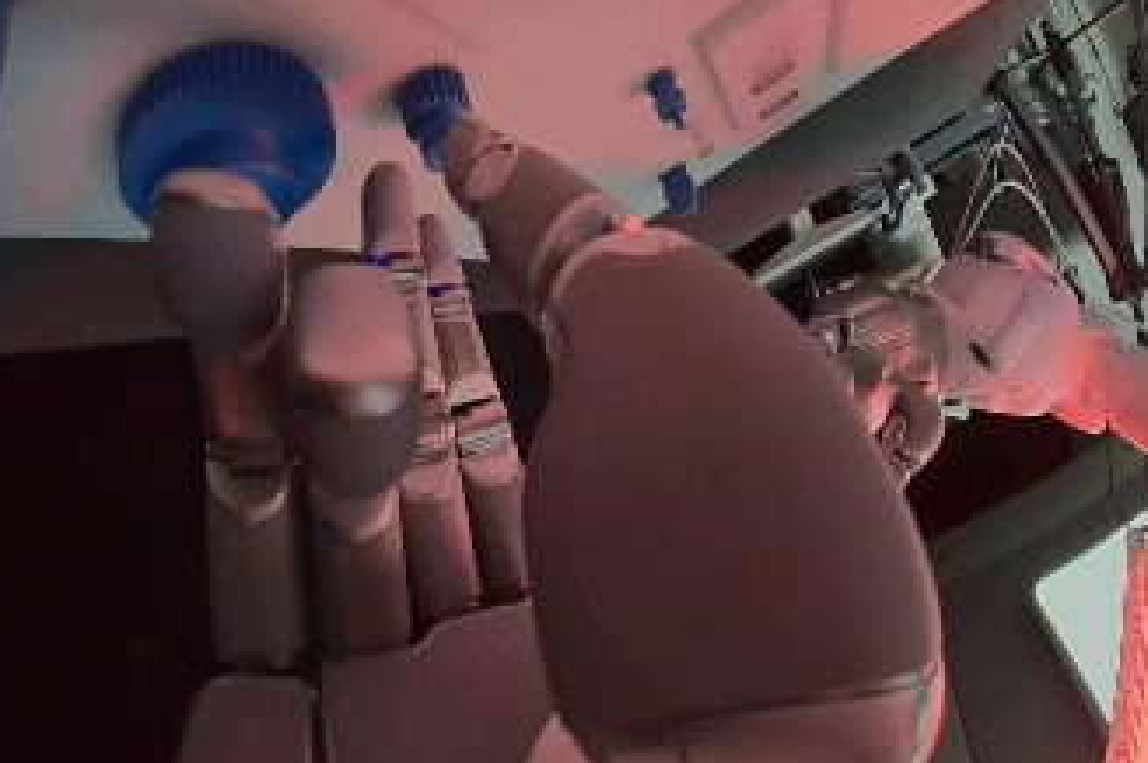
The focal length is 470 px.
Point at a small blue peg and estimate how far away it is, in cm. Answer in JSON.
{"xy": [435, 106], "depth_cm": 13.1}
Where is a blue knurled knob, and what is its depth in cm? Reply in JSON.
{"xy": [222, 124], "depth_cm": 9.3}
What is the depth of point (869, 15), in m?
0.18
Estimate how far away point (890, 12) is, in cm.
18.8
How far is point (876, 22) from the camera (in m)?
0.20
